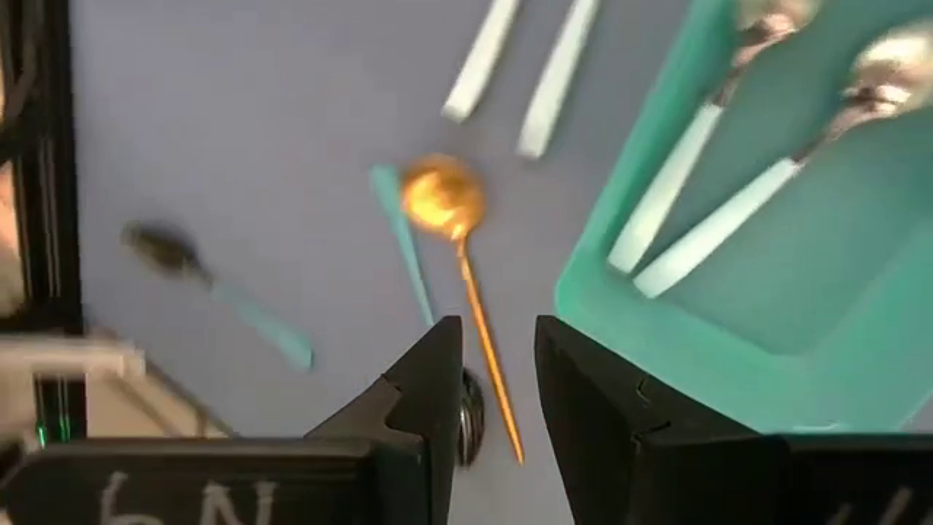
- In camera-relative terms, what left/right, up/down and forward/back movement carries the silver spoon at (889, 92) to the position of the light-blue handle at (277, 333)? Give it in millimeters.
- left by 318 mm; down by 126 mm; forward by 213 mm
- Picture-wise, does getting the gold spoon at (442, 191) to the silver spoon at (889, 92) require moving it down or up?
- up
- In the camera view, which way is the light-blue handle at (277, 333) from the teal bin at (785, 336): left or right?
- left
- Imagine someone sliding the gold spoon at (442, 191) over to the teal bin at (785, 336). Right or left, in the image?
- right
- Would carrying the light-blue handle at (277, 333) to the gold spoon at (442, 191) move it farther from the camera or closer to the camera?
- closer
